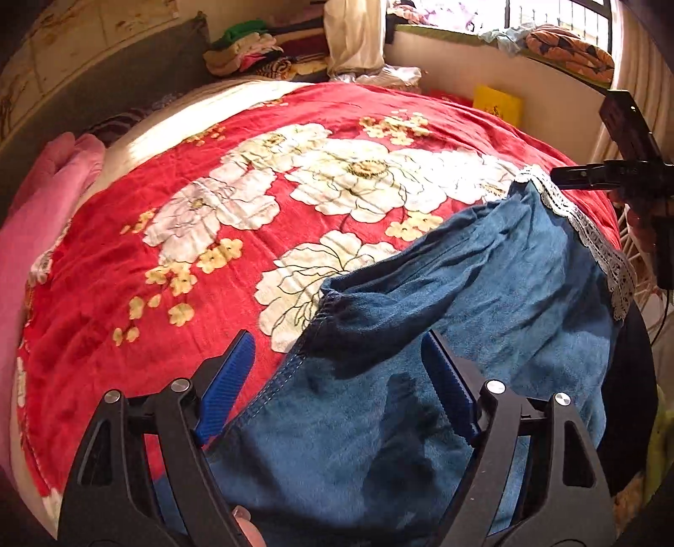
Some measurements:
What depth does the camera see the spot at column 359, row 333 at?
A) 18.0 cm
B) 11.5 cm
B
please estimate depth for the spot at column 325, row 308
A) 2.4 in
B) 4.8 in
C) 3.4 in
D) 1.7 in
B
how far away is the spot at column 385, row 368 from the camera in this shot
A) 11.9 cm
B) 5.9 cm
A
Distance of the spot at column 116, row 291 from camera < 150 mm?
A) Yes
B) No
B
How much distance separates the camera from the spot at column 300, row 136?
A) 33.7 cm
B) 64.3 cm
A
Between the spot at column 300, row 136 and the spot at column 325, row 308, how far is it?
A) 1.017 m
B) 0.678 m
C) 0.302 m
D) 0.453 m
C
